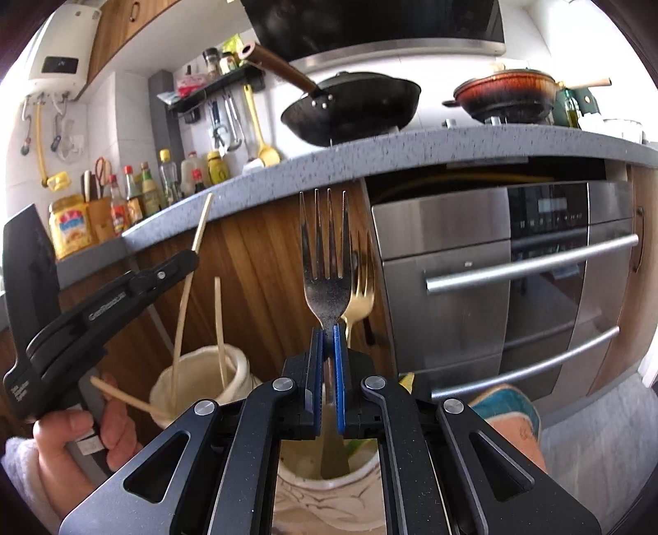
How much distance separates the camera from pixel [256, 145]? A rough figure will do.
I'd estimate 81 centimetres.

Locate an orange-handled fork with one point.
I don't see any orange-handled fork in this image.

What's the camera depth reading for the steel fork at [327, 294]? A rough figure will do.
The depth is 13 centimetres.

